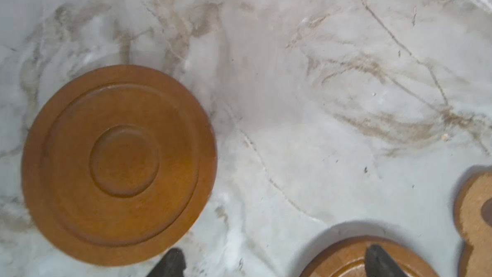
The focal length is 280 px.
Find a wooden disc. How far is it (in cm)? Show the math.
Location: (119, 157)
Endpoints: (36, 117), (200, 212)
Size in pixels = √((200 − 36)² + (212 − 117)²) = 190 px
Actual size ≈ 10.7 cm
Depth = focal length × actual size / size in pixels = 280 × 10.7 / 190 = 15.8 cm
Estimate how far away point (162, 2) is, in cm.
19.0
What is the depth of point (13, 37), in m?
0.176
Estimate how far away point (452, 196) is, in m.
0.193
